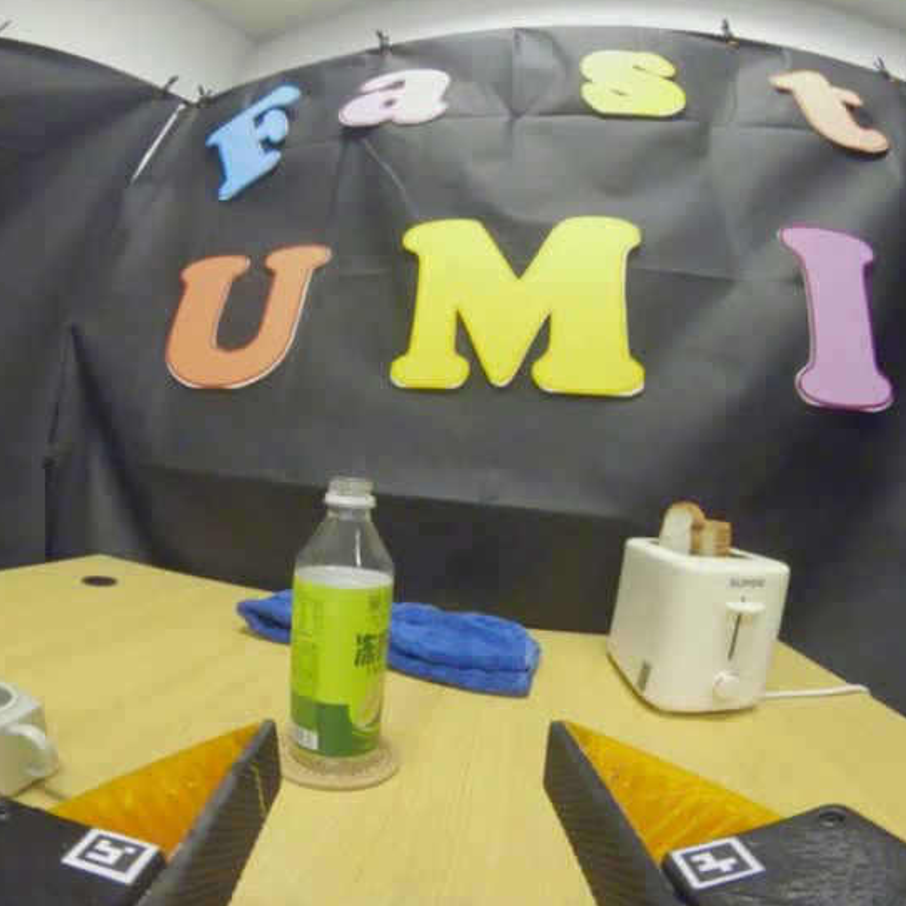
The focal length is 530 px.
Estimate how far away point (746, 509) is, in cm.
58.8
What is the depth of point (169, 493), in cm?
88.4
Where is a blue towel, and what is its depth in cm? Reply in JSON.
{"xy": [466, 651], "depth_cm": 51.2}
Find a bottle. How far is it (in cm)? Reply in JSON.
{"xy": [341, 568], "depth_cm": 30.0}
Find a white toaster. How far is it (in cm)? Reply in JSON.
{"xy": [696, 613], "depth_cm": 40.5}
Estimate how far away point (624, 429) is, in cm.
64.0
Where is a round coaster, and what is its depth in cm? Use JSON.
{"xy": [332, 780], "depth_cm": 29.6}
